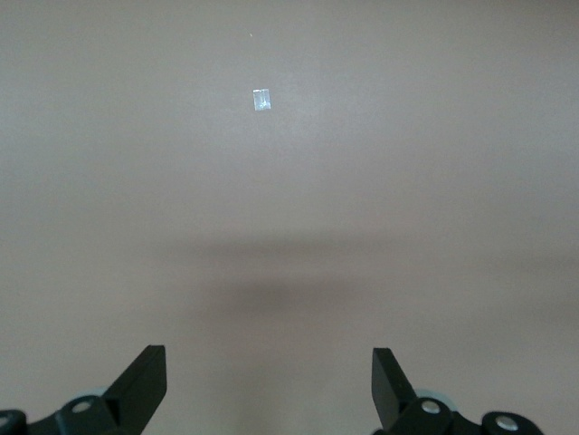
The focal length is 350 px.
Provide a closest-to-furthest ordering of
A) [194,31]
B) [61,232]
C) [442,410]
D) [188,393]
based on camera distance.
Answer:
[442,410]
[194,31]
[61,232]
[188,393]

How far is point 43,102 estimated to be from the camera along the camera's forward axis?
1.730 feet

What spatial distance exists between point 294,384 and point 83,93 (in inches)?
23.11

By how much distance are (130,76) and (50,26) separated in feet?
0.43

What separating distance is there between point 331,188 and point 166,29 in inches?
13.35

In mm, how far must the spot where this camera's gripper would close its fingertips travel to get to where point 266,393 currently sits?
525

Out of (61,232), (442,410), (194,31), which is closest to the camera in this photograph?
(442,410)

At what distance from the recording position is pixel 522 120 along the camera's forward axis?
535 millimetres

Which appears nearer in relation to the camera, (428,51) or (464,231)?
(428,51)

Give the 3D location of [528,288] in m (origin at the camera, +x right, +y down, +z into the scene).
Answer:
(0.401, 0.114, 0.590)

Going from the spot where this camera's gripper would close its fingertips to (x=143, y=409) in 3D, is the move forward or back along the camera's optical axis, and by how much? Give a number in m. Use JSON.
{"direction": "back", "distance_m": 0.035}

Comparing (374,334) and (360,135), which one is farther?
(374,334)

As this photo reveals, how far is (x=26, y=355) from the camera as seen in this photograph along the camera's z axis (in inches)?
24.01

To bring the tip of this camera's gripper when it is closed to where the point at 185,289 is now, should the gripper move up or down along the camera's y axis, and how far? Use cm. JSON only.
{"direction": "down", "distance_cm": 5.2}

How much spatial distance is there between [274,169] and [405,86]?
0.23 meters

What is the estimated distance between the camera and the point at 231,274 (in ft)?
1.91

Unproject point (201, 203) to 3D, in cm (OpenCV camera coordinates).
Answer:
(-14.5, -2.9, 55.9)

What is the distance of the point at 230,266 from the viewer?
580 mm

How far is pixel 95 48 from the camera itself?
1.683ft

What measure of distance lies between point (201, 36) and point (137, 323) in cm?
47.3

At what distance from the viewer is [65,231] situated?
0.57m

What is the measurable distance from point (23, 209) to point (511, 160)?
0.78 metres

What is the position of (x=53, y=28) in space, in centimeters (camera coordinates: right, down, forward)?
(-34.8, -28.1, 50.8)

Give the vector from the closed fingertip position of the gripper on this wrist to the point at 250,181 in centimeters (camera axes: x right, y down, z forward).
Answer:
(-5.6, -12.5, 38.9)

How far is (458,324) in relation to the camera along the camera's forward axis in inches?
23.62

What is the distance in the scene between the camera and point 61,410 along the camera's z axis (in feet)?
0.33
